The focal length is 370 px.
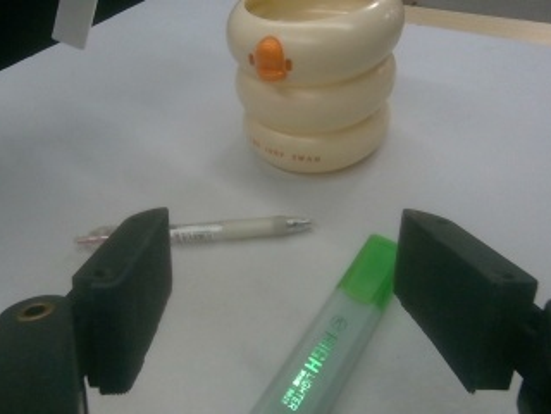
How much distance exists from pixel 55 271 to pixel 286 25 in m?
0.195

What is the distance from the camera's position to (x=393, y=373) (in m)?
0.168

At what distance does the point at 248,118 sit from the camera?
0.828 ft

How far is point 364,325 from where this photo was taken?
171 mm

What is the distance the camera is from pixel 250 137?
0.846 ft

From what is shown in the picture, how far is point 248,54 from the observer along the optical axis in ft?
0.664

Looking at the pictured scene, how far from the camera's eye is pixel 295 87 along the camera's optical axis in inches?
8.18

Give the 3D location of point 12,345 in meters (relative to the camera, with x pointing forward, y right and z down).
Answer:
(0.054, -0.040, 0.021)

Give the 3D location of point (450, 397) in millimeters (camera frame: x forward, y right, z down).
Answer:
(160, 72, 79)

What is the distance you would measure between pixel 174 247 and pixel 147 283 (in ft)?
0.496

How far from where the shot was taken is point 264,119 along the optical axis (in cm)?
23.2

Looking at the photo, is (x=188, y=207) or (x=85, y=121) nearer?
(x=188, y=207)

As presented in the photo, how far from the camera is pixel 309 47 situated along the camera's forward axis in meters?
0.189

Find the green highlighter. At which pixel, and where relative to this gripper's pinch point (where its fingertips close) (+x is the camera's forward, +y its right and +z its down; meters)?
[328,345], offset (0.051, 0.022, 0.052)

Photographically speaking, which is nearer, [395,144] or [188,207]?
[188,207]

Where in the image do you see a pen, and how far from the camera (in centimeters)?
[217, 230], 22.1 centimeters

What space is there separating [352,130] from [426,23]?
0.971 ft

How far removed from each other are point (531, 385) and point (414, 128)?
23.9 cm
